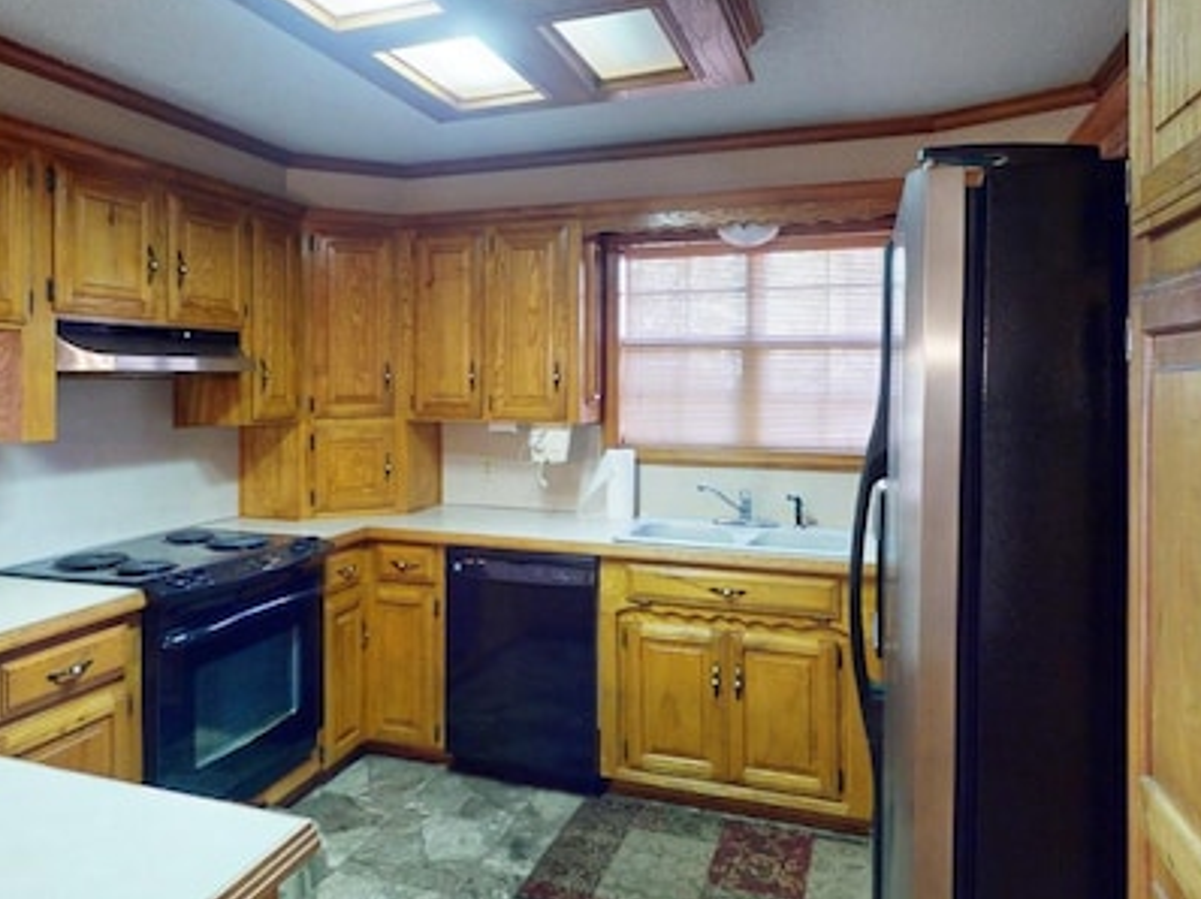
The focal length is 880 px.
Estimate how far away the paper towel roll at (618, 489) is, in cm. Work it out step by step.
Endpoints: (621, 447), (621, 521)
Actual size ≈ 30.1 cm
Size in the image = 521 - 447 = 74 px
Distance from the camera = focal length · actual size / size in the image = 880 · 30.1 / 74 = 357.9 cm
